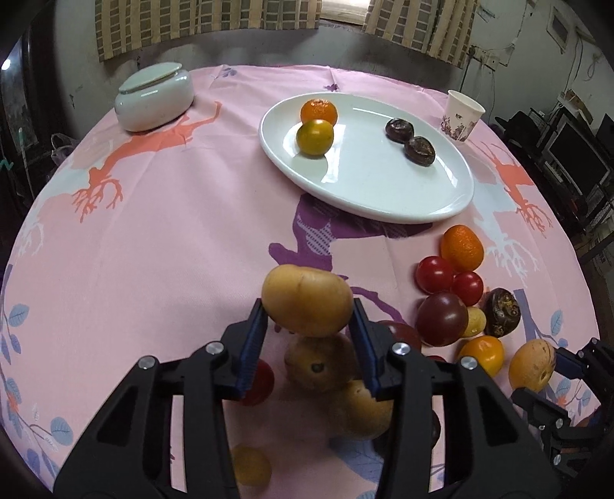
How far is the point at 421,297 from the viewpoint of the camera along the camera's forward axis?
16.8cm

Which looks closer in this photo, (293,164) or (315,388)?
(315,388)

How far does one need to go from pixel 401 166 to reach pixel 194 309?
0.26 metres

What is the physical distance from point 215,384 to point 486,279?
24.1cm

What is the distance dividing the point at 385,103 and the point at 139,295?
0.39 meters

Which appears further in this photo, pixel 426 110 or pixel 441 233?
pixel 426 110

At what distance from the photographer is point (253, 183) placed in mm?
216

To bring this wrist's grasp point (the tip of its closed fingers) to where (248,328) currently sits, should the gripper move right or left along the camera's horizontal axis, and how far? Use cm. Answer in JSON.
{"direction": "left", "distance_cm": 2.4}

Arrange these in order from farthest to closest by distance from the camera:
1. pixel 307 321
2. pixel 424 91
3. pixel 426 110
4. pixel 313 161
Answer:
pixel 424 91, pixel 426 110, pixel 313 161, pixel 307 321

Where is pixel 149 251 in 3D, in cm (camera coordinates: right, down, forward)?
(-13.0, 0.7, 16.4)

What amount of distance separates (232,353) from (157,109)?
0.34 meters

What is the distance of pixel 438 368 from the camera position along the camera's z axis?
6.7 cm

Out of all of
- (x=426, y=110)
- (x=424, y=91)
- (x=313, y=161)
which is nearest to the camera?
(x=313, y=161)

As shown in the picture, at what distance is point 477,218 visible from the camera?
0.23m

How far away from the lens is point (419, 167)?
0.26 meters

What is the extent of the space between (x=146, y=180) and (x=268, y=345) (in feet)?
0.69

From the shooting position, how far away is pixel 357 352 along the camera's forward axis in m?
0.09

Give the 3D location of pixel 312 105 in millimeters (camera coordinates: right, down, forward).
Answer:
(7, -164, 247)

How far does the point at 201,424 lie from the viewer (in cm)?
4.3

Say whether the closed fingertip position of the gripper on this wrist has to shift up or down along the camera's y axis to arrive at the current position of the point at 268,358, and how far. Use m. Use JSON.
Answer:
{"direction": "down", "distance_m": 0.038}

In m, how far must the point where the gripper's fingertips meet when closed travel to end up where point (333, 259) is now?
0.06

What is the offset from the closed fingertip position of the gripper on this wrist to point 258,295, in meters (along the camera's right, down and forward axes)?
(-0.033, 0.001, 0.028)

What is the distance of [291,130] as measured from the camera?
0.856 ft

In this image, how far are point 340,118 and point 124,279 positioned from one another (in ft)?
1.04

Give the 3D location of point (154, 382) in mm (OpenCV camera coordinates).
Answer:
(-50, 45, 55)

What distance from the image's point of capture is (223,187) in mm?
210

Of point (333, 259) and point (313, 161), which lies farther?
point (313, 161)
